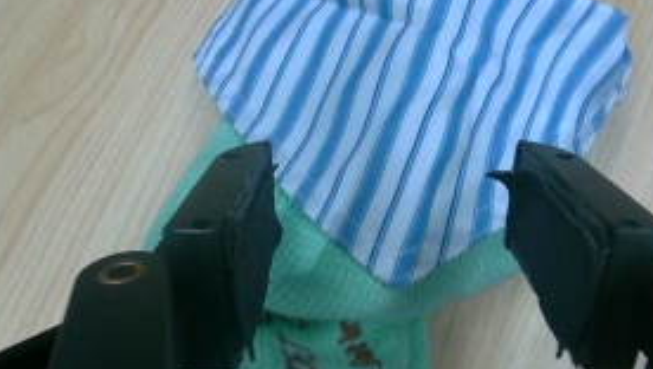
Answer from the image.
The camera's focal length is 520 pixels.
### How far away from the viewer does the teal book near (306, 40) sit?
I can't tell, because I don't see any teal book.

